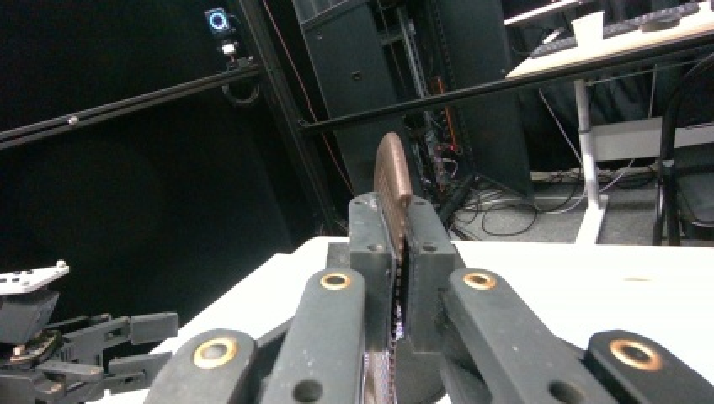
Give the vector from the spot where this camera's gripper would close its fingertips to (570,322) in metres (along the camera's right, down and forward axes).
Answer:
(0.186, 0.104, 0.218)

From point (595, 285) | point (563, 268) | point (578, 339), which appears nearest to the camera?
point (578, 339)

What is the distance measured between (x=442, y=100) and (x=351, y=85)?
0.600 metres

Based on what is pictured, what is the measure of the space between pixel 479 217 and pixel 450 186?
25.2cm

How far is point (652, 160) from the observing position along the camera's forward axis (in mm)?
1719

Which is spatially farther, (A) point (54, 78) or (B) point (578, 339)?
(A) point (54, 78)

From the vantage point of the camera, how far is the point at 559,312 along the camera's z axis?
34.6 centimetres

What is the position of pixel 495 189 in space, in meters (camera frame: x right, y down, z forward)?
(0.812, -0.069, 2.125)

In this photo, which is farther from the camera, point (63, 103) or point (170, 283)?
point (170, 283)

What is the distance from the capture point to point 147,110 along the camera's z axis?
1.195 meters

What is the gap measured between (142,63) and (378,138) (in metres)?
0.950

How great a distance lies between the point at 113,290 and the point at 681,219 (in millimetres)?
1526

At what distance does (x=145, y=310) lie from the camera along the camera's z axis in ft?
3.939

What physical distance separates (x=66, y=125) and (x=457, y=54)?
1605 mm

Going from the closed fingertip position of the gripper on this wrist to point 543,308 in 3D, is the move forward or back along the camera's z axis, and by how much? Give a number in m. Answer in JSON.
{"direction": "forward", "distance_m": 0.244}

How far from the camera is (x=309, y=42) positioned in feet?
5.137

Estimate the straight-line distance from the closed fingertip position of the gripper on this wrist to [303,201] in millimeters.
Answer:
1669

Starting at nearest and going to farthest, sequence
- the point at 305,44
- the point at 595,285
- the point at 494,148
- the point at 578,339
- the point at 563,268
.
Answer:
the point at 578,339 < the point at 595,285 < the point at 563,268 < the point at 305,44 < the point at 494,148

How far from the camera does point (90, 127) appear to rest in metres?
1.068

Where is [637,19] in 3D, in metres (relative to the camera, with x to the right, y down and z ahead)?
(0.948, -0.614, 1.225)

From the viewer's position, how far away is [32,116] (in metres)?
0.969

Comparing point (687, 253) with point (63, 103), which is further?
point (63, 103)

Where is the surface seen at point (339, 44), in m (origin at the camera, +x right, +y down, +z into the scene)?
(-0.072, -0.665, 1.549)

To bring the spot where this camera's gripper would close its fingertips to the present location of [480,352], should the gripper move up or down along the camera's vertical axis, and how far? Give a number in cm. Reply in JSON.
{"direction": "down", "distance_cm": 1.8}

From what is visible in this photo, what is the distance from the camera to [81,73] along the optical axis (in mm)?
1054

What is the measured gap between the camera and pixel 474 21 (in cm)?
156.9

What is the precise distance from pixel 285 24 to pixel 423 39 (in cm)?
81.4
